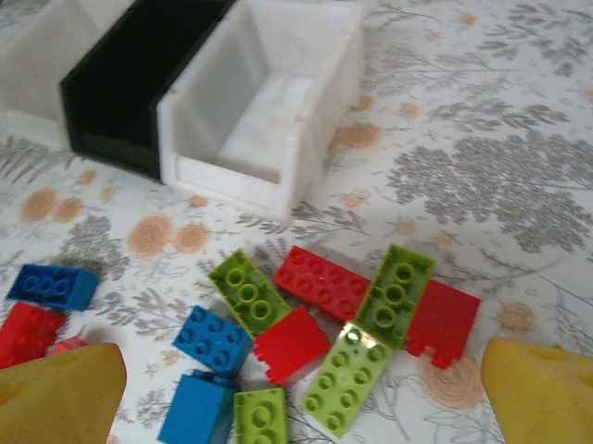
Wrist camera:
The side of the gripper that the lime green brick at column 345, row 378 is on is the right.
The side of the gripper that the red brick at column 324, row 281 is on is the right.
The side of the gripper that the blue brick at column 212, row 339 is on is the left.
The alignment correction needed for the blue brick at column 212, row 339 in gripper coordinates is 5.9 cm left and 10.4 cm down.
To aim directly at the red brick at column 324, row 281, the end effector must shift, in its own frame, down.
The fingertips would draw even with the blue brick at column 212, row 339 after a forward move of 11.9 cm.
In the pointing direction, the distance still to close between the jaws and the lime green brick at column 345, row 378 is 8.5 cm.
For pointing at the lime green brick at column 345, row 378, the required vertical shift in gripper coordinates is down.
